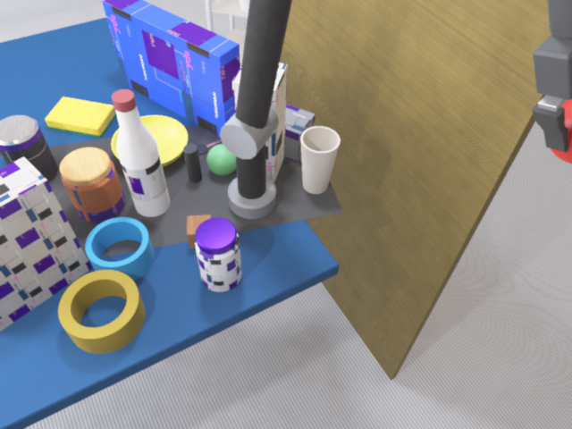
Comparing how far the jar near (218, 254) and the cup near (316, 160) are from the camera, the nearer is the jar.
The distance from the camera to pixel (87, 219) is 82.0 cm.
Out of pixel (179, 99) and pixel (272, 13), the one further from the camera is pixel (179, 99).
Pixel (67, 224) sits 68.2 cm from the camera.
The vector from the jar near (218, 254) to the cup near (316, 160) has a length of 24.4 cm.
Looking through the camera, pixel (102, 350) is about 67.9 cm away.
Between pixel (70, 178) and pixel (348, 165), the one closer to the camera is pixel (70, 178).
